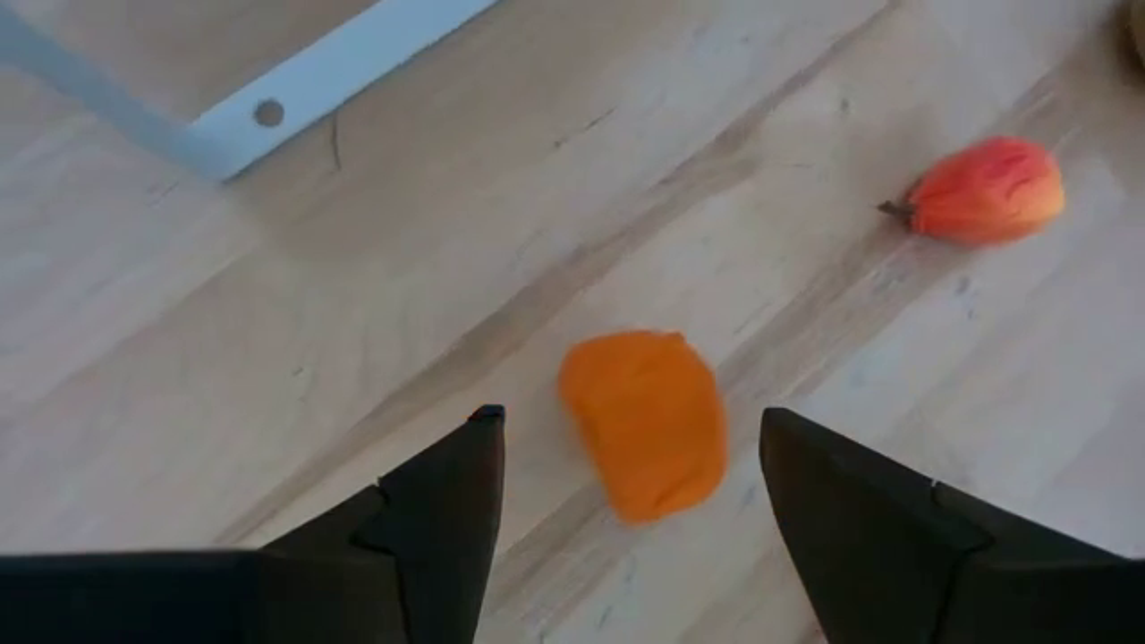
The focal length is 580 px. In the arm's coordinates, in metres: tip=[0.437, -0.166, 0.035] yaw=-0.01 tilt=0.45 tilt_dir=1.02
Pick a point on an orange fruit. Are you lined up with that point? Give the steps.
Orange fruit: at (644, 424)
Spot straight below the gripper: (617, 424)
Offset right in the image ≈ 0.005 m
Offset up in the image ≈ 0.000 m
Image right, in the arm's axes = (cos(yaw), sin(yaw)) = (cos(-0.01), sin(-0.01)) = (1.000, -0.010)
Image up, in the arm's axes = (-sin(yaw), cos(yaw)) = (0.010, 1.000)
Move = offset right · image right + offset up · image up = 0.005 · (1.000, -0.010) + 0.000 · (0.010, 1.000) = (0.005, 0.000) m
New position = tip + move = (0.437, -0.166) + (0.005, 0.000) = (0.442, -0.166) m
Length of the move = √(0.005² + 0.000²) = 0.005 m
Lined up (within 0.02 m)? 0.005 < 0.02, so yes
